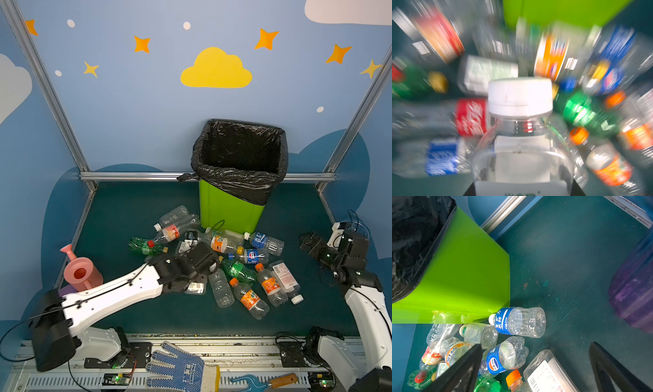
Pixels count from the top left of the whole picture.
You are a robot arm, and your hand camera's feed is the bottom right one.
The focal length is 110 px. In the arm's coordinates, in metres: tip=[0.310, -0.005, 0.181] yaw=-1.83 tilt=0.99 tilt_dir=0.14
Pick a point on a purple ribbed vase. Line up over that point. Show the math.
Purple ribbed vase: pixel (649, 291)
Where the gripper would land: (573, 341)
Gap right in the picture ≈ 0.098 m
Gap up in the picture ≈ 0.043 m
Picture right, in the arm's axes = (cos(yaw), sin(yaw)) = (cos(-1.83), sin(-1.83)) = (-0.256, -0.967)
Picture up, in the arm's axes = (-sin(yaw), cos(yaw)) = (0.967, -0.256)
Move = gap right × picture right + gap up × picture up = 0.098 × (-0.256, -0.967) + 0.043 × (0.967, -0.256) = (0.016, -0.106) m
New position = tip + move = (0.310, -0.005) + (0.016, -0.106) = (0.326, -0.111) m
Length of the move = √(0.016² + (-0.106)²) = 0.107 m
Already lined up (within 0.02 m)? 0.107 ≥ 0.02, so no
